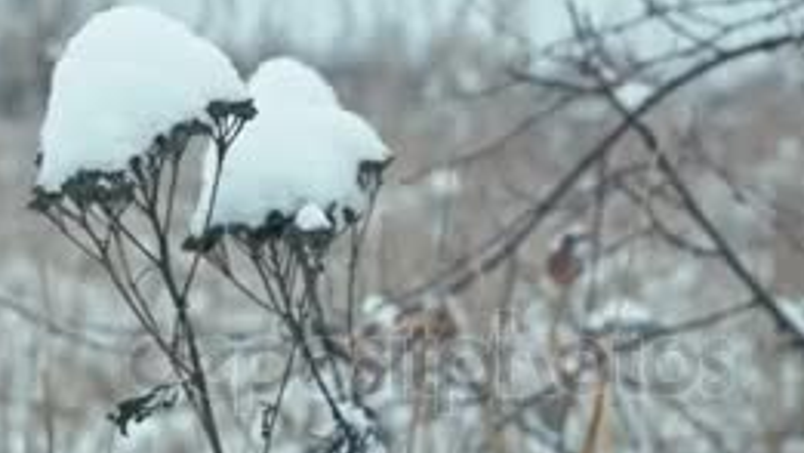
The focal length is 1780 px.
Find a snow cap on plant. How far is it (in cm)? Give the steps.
Location: (130, 103)
Edges: (35, 174), (211, 44)
Size in the image = sqrt((211 - 35)^2 + (174 - 44)^2) = 219 px
Physical size: about 8.0 cm
Distance from the camera = focal length * physical size / size in the image = 1780 * 8.0 / 219 = 65.0 cm
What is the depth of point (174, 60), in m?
0.662
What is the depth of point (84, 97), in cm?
65.7
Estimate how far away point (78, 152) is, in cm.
64.0
